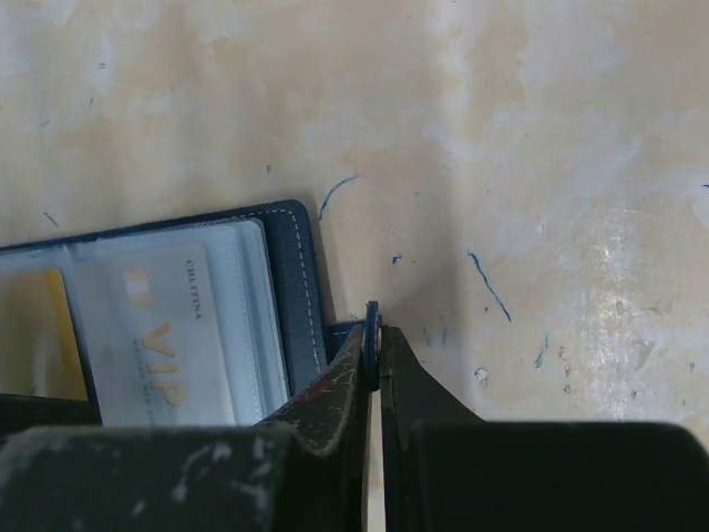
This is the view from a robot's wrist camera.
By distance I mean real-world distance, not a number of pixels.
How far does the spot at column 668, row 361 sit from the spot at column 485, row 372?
About 5.3 centimetres.
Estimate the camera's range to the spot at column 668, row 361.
The camera is 13.2 centimetres from the spot at column 668, row 361.
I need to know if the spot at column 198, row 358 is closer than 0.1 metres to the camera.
No.
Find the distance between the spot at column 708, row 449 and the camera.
About 13.3 centimetres.
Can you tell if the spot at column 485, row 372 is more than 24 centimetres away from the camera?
No.
